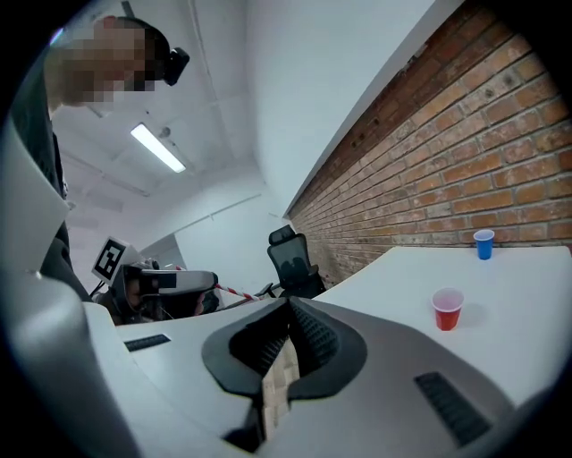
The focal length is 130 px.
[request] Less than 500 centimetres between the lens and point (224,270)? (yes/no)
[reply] Yes
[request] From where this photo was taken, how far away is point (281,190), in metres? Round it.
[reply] Looks like 2.11 metres.
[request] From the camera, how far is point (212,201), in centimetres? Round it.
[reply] Its depth is about 297 centimetres.
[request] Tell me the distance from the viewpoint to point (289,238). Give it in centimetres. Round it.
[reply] About 168 centimetres from the camera.
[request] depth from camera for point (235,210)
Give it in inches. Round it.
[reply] 120 inches from the camera.
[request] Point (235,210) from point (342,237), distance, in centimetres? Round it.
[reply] 258 centimetres
